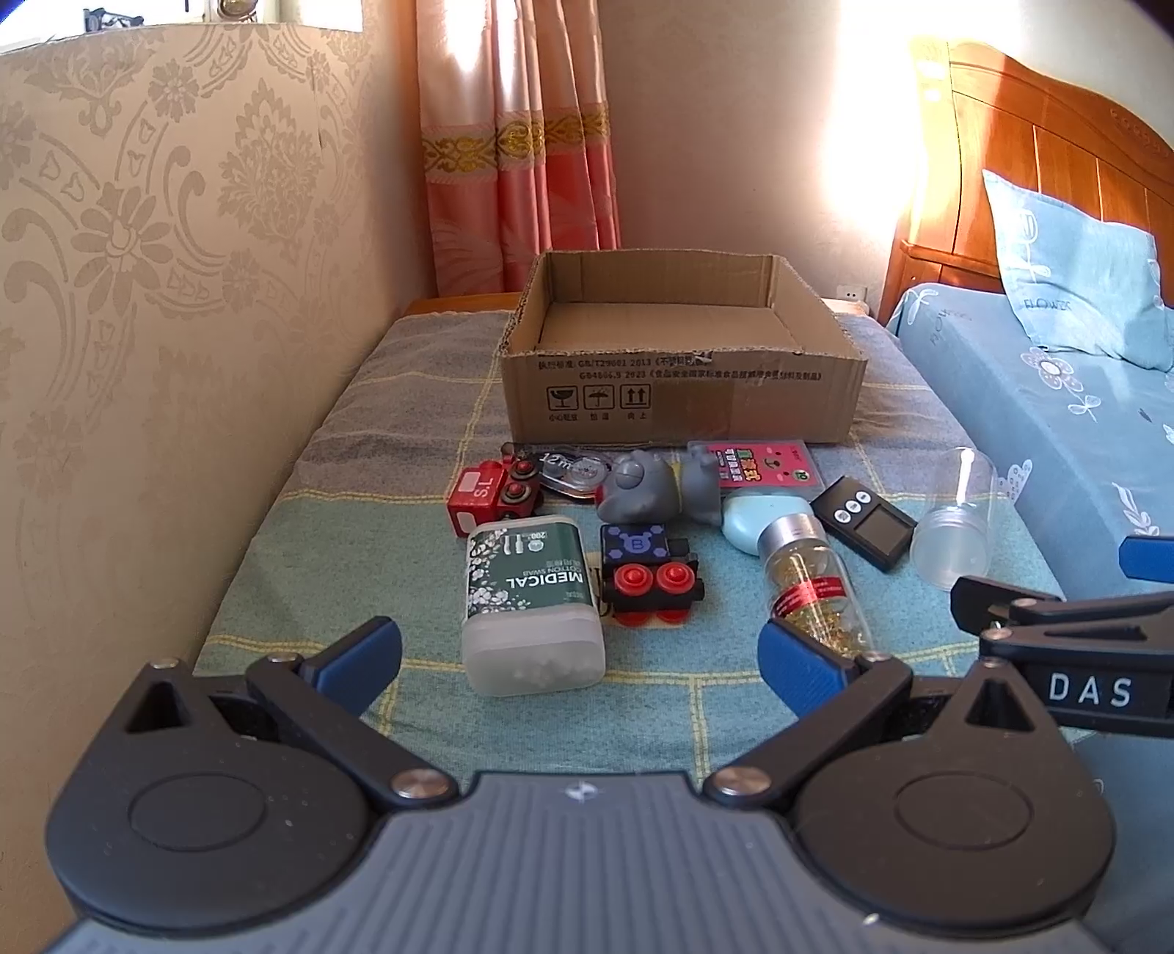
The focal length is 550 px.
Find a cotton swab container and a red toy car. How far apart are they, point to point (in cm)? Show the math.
Cotton swab container: at (529, 602), depth ≈ 24.5 cm
Red toy car: at (492, 494), depth ≈ 32.2 cm
Offset across the image ≈ 5.7 cm
Depth offset = 32.2 − 24.5 = 7.7 cm
Straight-line distance = √(offset across the image² + depth offset²) = √(5.7² + 7.7²) = 9.6 cm
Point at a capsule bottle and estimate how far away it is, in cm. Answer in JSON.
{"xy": [811, 580], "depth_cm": 24.3}
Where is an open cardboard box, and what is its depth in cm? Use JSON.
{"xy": [683, 393], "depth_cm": 35.7}
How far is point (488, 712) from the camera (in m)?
0.247
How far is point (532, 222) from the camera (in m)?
0.655
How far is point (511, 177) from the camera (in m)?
0.608
